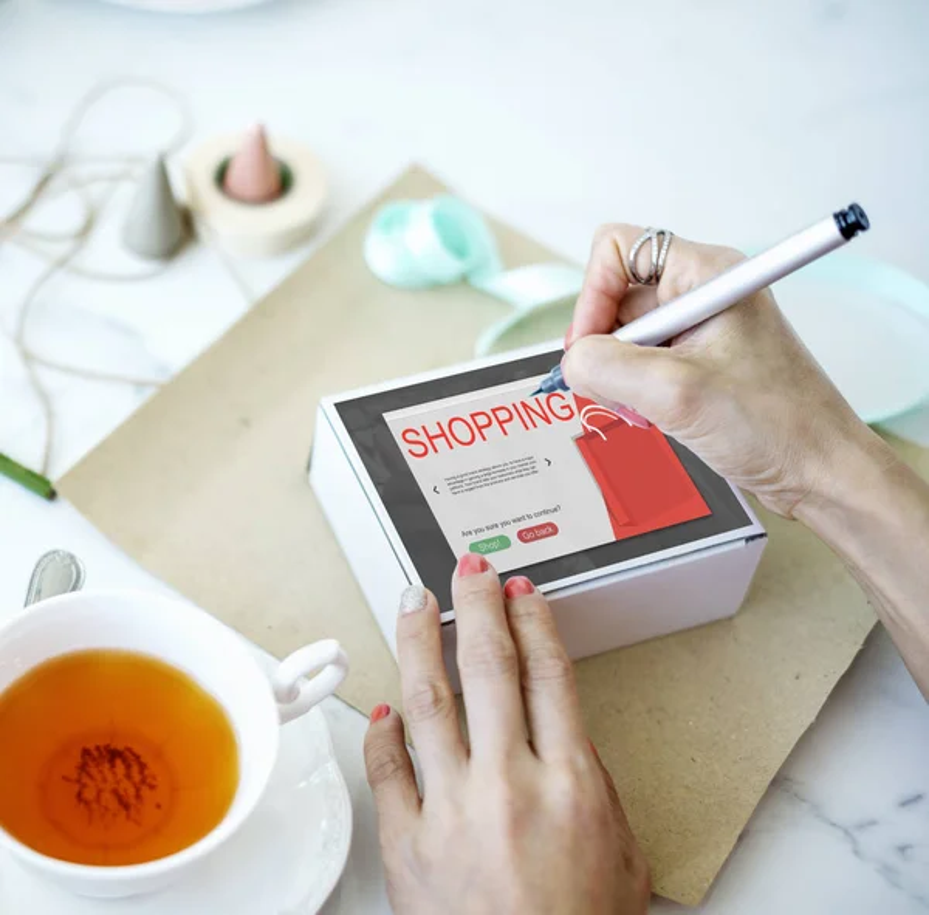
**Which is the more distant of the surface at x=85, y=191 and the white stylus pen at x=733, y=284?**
The surface at x=85, y=191, by depth.

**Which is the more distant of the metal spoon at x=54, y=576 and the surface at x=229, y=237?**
The surface at x=229, y=237, by depth.

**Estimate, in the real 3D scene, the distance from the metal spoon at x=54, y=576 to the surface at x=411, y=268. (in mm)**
My estimate is 199 millimetres.

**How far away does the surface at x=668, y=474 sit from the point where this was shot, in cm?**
The depth is 64.0 centimetres.

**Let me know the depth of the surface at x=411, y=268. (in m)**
I'd say 0.736 metres.

